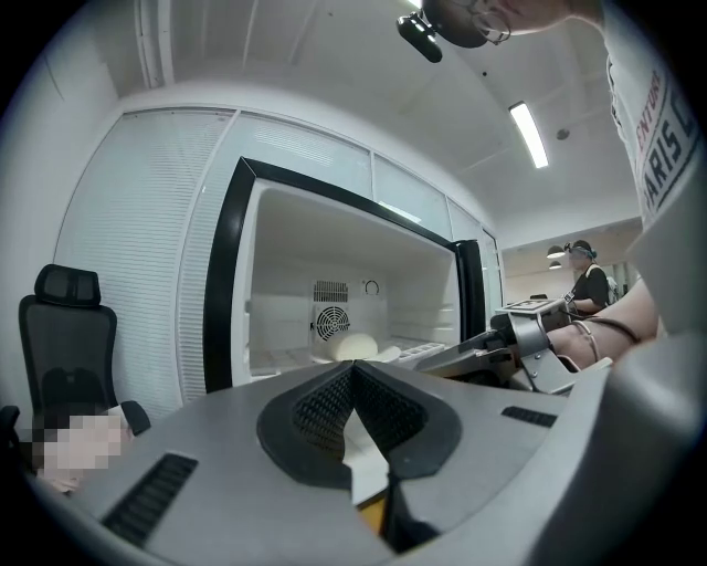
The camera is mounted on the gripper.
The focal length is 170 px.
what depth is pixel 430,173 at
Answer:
Measured from the camera, pixel 430,173 is 162.9 cm away.
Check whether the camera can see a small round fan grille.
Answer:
Yes.
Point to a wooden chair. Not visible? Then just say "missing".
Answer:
missing
